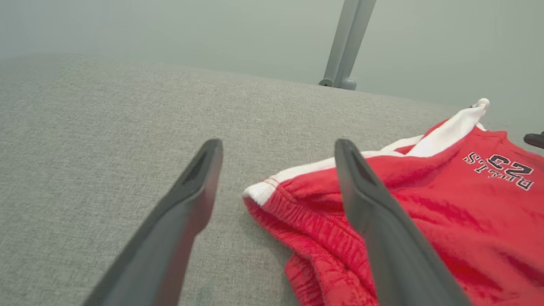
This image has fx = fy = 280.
### The spot at [204, 55] and the spot at [304, 119]: which of them is farther from the lens?
the spot at [204, 55]

### What depth would a depth sensor at the camera report for the spot at [282, 105]?
320 mm

### How far away does the spot at [396, 215] sit from the point where this was shot?
75 mm

### Need depth of the spot at [336, 92] from the camera.
390 mm

### does the spot at [43, 96] exceed 100 mm in distance from the camera
yes

### Guess how far the spot at [253, 15] is from the lens.
603 mm

